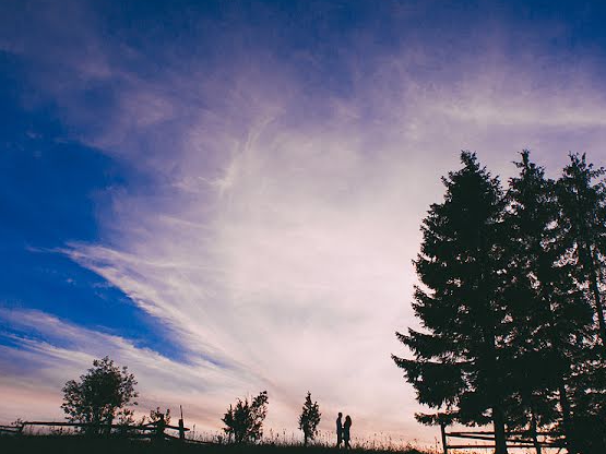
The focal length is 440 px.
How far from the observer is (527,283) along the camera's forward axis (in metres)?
21.1

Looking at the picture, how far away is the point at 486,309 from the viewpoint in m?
20.3

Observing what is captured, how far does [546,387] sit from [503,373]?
6.73ft

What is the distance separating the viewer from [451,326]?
2092 cm

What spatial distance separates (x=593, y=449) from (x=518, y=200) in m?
12.4

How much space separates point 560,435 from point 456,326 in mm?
6156

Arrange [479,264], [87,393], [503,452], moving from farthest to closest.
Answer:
[87,393], [479,264], [503,452]

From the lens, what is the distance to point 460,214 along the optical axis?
2305 centimetres

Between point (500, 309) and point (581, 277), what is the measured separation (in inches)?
194

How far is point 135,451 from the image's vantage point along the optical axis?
551 inches

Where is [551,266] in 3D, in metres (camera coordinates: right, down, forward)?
(12.51, 2.05, 21.48)

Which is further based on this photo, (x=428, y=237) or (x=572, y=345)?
(x=428, y=237)

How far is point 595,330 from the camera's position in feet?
68.3

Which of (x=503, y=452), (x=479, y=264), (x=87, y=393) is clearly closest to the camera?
(x=503, y=452)

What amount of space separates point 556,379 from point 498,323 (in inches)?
129

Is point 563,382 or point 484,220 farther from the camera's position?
point 484,220

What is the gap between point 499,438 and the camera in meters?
18.7

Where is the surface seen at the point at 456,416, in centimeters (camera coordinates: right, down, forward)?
(716, 880, 1972)

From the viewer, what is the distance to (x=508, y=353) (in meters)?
19.4

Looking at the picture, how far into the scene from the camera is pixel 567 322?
20324 mm

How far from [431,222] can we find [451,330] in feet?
20.0

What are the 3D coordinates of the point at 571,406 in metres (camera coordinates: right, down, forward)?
(12.25, 8.20, 19.25)

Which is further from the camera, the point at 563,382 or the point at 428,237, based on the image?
the point at 428,237
